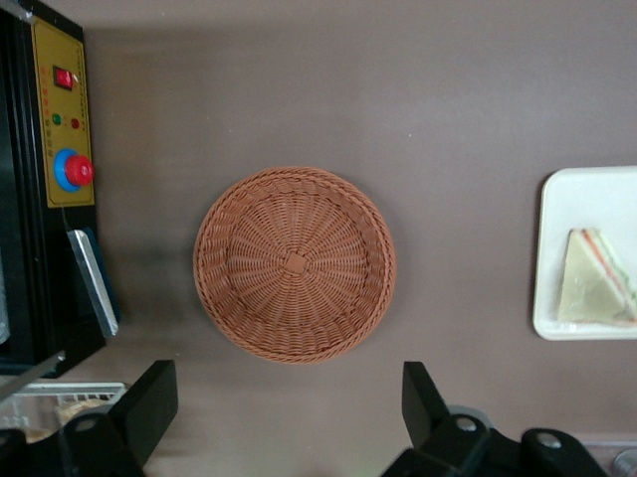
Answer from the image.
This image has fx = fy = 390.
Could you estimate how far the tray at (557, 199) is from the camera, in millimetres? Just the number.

573

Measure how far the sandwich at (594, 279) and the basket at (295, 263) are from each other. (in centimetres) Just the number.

46.2

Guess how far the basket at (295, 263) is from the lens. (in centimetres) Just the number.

59.6

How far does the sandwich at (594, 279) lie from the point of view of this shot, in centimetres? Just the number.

59.1

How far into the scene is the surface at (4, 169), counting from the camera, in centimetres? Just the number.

44.8

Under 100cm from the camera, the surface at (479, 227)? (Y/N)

Y.

